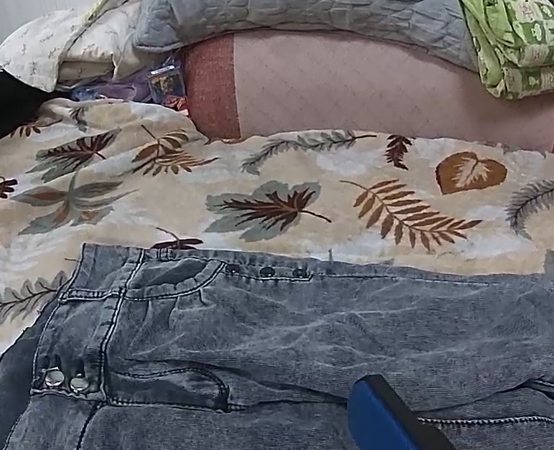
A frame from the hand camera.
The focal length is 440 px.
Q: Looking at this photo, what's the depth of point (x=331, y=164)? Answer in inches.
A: 25.8 inches
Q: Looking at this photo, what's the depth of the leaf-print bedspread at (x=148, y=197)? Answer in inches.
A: 22.4 inches
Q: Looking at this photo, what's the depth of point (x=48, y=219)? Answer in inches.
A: 20.2 inches
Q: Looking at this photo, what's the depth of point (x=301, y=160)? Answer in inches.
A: 26.3 inches
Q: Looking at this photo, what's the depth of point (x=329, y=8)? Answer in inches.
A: 26.3 inches
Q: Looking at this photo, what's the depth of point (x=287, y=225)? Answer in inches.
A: 20.6 inches
